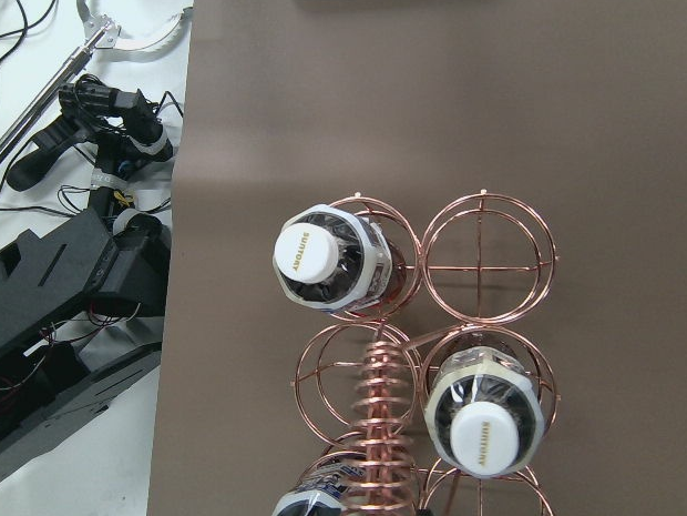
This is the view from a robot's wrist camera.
[request] Find the distance between the spot at [146, 259] and the camera.
[reply] 538 mm
[request] Along the viewing direction, how far away is the spot at [611, 506]?
[reply] 440 mm
[request] Tell me which of the spot at [49, 189] and the spot at [211, 11] sits nearer to the lens.
[reply] The spot at [211, 11]
